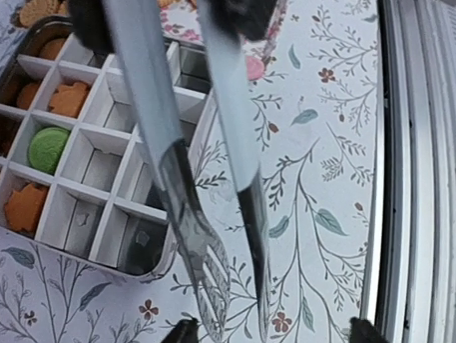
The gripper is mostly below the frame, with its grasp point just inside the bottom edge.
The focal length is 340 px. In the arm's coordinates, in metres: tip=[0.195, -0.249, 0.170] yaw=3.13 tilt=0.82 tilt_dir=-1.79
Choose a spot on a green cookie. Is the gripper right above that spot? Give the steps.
Green cookie: at (47, 147)
Spot straight below the gripper: (227, 303)
Gap right in the picture ≈ -0.147 m
Gap up in the picture ≈ 0.102 m
Picture right, in the arm's axes = (cos(yaw), sin(yaw)) = (cos(3.13), sin(3.13)) = (-1.000, 0.012)
Picture up, in the arm's axes = (-sin(yaw), cos(yaw)) = (-0.012, -1.000)
Move = gap right × picture right + gap up × picture up = -0.147 × (-1.000, 0.012) + 0.102 × (-0.012, -1.000) = (0.146, -0.104) m
Goal = tip + move = (0.195, -0.249) + (0.146, -0.104) = (0.341, -0.353) m
Length of the move = √(0.146² + (-0.104)²) = 0.179 m
Lined up (within 0.02 m)? 0.179 ≥ 0.02, so no
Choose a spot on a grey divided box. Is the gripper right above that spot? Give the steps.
Grey divided box: at (104, 218)
Spot straight below the gripper: (227, 303)
Gap right in the picture ≈ -0.087 m
Gap up in the picture ≈ 0.052 m
Picture right, in the arm's axes = (cos(yaw), sin(yaw)) = (cos(3.13), sin(3.13)) = (-1.000, 0.012)
Picture up, in the arm's axes = (-sin(yaw), cos(yaw)) = (-0.012, -1.000)
Move = gap right × picture right + gap up × picture up = -0.087 × (-1.000, 0.012) + 0.052 × (-0.012, -1.000) = (0.086, -0.053) m
Goal = tip + move = (0.195, -0.249) + (0.086, -0.053) = (0.281, -0.302) m
Length of the move = √(0.086² + (-0.053)²) = 0.101 m
Lined up (within 0.02 m)? 0.101 ≥ 0.02, so no
